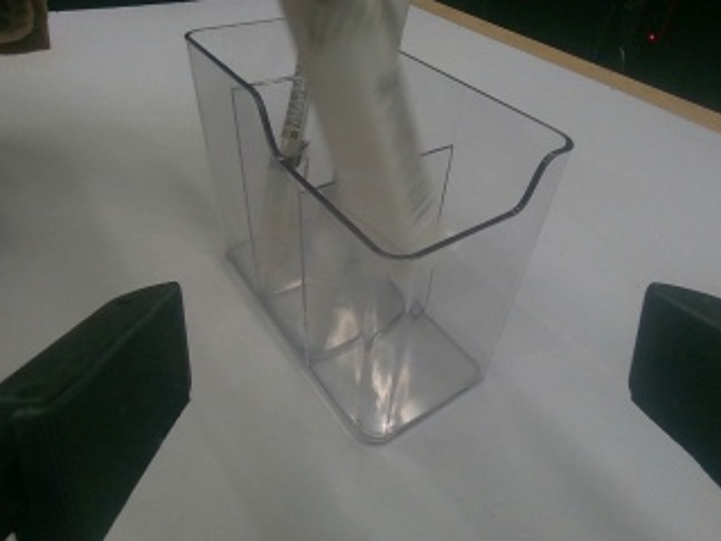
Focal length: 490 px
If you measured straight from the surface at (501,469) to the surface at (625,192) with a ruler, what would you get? Looks like 22 cm.
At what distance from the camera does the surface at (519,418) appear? I'd say 18 cm.
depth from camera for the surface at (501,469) The camera is 17 cm from the surface at (501,469).
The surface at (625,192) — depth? Somewhere near 31 cm.
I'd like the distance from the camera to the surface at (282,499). It's about 15 cm away.
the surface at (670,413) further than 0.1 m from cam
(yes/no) No.
